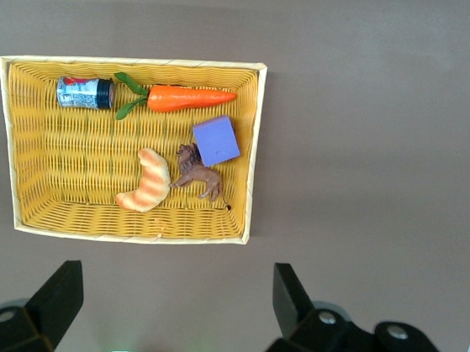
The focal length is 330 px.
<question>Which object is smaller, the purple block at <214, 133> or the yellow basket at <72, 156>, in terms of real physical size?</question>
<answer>purple block</answer>
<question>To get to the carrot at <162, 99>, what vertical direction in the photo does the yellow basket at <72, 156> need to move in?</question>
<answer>up</answer>
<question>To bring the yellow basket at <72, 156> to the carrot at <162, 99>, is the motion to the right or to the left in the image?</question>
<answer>right</answer>
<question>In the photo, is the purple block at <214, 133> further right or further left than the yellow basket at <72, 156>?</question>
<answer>right</answer>
